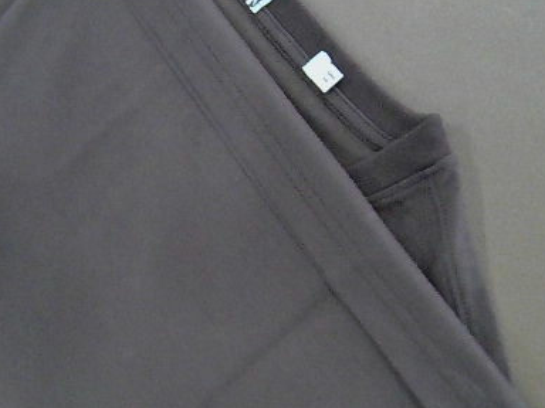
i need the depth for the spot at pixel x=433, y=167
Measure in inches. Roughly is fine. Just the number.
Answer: 12
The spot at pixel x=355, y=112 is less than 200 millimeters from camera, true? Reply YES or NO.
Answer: NO.
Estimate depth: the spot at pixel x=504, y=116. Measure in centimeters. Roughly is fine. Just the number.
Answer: 29
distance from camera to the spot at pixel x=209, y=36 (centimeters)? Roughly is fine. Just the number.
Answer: 34
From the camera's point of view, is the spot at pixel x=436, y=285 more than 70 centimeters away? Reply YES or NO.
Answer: NO.
